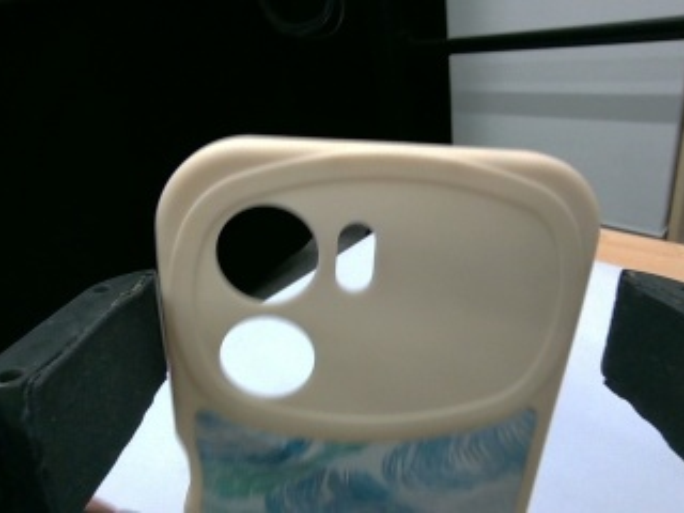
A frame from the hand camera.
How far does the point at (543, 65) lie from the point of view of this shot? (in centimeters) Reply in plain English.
From the viewpoint of this photo, the point at (543, 65) is 140.4 centimeters away.
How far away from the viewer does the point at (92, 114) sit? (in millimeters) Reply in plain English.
The point at (92, 114) appears at a camera distance of 987 millimeters.
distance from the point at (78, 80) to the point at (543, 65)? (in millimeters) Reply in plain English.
A straight line from the point at (78, 80) to the point at (543, 65) would be 1263 millimeters long.
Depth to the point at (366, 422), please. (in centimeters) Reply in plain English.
The point at (366, 422) is at a depth of 9.9 centimeters.
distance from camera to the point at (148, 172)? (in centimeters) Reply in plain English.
From where the picture was taken, the point at (148, 172) is about 111.0 centimeters away.
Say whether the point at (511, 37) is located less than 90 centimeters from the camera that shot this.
no
